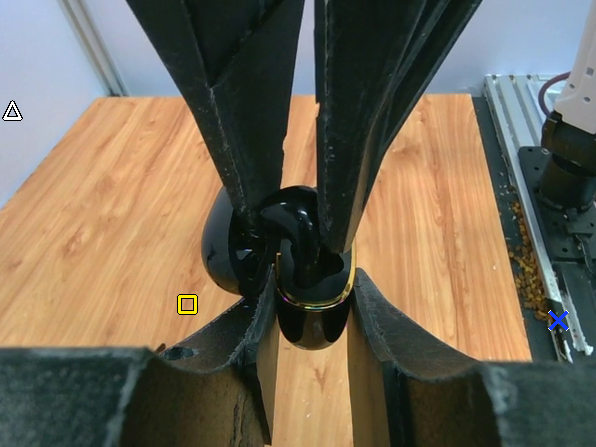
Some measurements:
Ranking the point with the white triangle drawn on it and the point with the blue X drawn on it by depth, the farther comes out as the point with the white triangle drawn on it.
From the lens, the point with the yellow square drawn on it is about 46.5 centimeters away.
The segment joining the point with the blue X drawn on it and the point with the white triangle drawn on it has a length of 79.1 centimeters.
